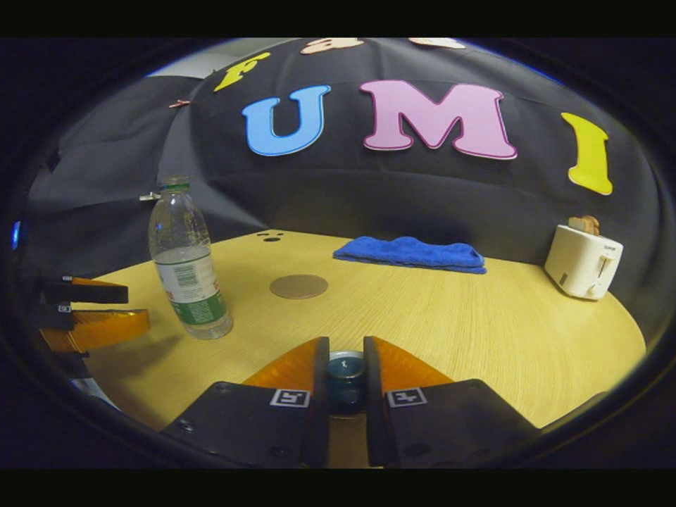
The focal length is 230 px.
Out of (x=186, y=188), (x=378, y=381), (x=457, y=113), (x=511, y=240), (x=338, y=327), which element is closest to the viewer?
(x=378, y=381)

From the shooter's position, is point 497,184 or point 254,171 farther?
point 254,171

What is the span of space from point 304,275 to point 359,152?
393 mm

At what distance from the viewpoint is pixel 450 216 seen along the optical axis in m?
0.522

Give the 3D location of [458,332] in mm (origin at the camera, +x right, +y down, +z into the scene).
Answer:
(158, 117, 250)

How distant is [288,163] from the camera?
2.117 feet

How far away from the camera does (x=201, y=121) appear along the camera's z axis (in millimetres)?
709

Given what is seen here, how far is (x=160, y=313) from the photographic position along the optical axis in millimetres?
281

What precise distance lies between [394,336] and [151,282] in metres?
0.533

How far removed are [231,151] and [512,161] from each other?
909mm

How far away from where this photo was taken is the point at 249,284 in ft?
1.333

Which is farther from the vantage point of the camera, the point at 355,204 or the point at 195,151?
the point at 195,151

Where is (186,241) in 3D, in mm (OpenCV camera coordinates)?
(-152, -15, 188)

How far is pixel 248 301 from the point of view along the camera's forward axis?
347 mm

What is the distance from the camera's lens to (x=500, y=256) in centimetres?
50.1

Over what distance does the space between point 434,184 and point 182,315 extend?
23.05 inches

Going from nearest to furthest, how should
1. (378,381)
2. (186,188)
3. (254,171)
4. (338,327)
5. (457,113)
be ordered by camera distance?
(378,381), (186,188), (338,327), (457,113), (254,171)

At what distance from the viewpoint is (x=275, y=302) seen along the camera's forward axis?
346mm

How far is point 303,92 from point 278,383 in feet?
2.541

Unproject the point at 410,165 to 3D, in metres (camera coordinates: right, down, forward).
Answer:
(0.182, -0.253, 0.508)

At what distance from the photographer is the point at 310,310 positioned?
0.321 m

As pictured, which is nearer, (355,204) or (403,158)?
(403,158)

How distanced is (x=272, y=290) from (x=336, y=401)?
0.319 meters
